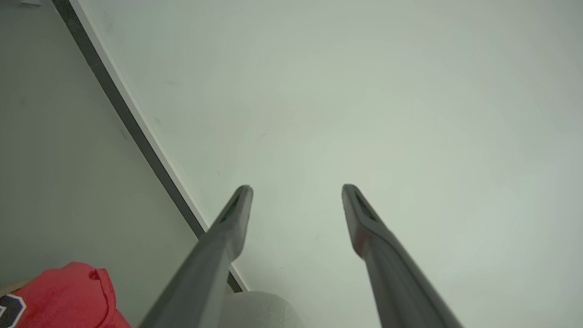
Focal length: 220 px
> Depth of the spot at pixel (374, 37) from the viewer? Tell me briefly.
About 52.9 centimetres.
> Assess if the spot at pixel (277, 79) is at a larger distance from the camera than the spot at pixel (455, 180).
No.
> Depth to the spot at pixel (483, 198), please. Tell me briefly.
The depth is 74.5 centimetres.
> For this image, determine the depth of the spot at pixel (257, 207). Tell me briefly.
Roughly 77.7 centimetres.
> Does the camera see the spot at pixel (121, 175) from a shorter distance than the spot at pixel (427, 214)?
Yes.
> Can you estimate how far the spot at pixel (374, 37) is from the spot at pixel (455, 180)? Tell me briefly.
Estimated: 52.3 centimetres.
